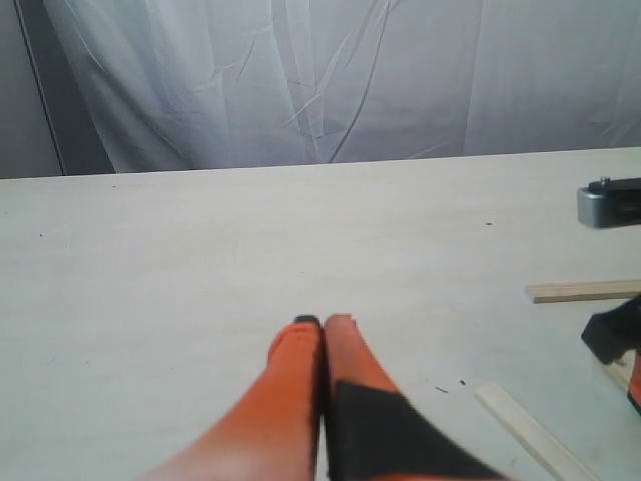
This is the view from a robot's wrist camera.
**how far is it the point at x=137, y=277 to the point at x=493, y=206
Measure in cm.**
40.2cm

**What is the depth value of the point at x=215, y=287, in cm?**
45.0cm

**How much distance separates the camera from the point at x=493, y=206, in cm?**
58.7cm

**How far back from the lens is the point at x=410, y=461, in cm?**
6.3cm

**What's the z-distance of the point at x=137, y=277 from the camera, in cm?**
46.3cm

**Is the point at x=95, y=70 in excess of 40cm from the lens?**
Yes

